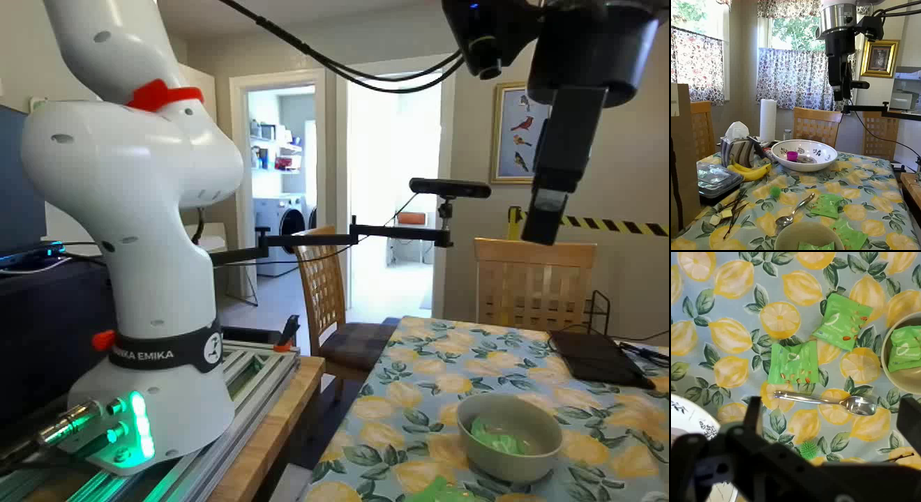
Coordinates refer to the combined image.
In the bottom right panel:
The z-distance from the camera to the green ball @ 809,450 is 21.8 inches.
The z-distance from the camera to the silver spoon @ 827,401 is 20.9 inches.
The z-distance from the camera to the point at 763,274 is 19.4 inches.
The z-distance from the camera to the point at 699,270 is 19.3 inches.
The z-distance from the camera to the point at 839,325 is 19.2 inches.
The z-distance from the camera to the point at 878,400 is 20.9 inches.
